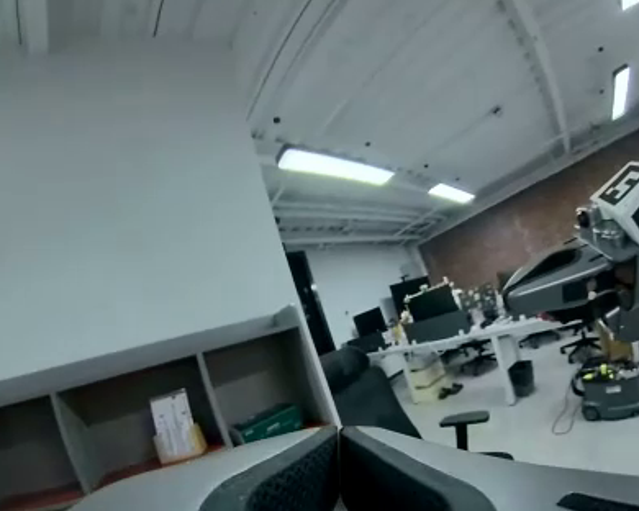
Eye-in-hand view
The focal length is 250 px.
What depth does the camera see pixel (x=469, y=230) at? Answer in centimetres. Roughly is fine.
479 centimetres
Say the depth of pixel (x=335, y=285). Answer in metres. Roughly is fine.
4.18 metres
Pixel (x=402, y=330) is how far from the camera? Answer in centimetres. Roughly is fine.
289 centimetres
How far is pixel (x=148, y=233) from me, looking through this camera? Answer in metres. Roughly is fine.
0.65 metres
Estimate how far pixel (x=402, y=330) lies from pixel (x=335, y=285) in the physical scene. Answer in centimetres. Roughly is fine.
156 centimetres
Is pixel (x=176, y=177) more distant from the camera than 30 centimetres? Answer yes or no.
yes
